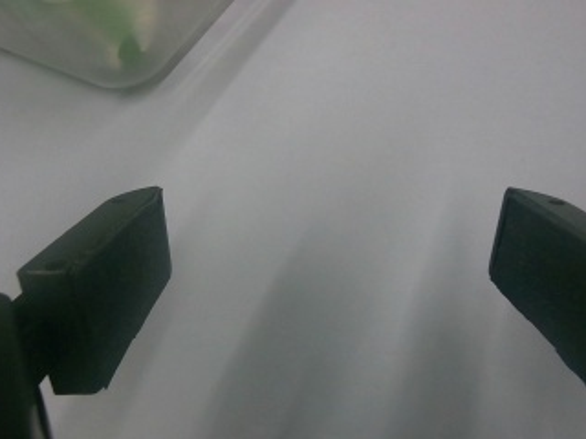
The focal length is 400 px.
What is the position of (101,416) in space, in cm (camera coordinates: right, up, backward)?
(-5.7, -5.9, -12.0)

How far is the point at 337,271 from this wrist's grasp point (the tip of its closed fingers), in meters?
0.023

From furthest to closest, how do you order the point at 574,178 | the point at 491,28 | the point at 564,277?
the point at 491,28 → the point at 574,178 → the point at 564,277

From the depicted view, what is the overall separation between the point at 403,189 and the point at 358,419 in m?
0.075

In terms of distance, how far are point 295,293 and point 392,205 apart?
1.77 inches

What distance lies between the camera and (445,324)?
4.55 inches

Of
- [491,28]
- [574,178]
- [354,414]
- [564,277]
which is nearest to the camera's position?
[564,277]

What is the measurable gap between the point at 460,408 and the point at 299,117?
116 mm

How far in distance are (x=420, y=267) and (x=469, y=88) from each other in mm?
79

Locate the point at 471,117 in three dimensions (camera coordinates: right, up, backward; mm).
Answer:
(68, 38, -148)

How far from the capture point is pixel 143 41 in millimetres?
165

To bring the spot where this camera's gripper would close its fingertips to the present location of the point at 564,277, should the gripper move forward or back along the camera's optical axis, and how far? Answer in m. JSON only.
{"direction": "back", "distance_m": 0.038}

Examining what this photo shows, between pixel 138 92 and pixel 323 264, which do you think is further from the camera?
pixel 138 92

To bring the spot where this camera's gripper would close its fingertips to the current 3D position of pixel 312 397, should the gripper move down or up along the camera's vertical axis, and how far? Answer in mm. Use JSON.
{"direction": "down", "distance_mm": 49}

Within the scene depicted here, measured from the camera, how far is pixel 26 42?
6.98 inches

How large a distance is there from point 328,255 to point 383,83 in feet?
0.260

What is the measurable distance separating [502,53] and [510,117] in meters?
0.034

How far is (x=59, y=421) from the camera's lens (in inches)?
4.77

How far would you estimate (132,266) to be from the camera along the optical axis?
0.084 meters

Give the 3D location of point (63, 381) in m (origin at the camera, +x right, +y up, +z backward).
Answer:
(-0.040, -0.028, -0.070)

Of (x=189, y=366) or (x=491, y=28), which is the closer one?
(x=189, y=366)

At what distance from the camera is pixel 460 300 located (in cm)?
11.8

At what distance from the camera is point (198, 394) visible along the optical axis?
11.8 cm

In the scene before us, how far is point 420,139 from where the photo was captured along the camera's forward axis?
0.147 meters

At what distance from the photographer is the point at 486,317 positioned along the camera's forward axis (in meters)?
0.114

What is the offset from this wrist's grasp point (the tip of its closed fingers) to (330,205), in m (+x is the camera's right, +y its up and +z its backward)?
(0.000, 0.007, -0.029)

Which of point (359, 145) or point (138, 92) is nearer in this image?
point (359, 145)
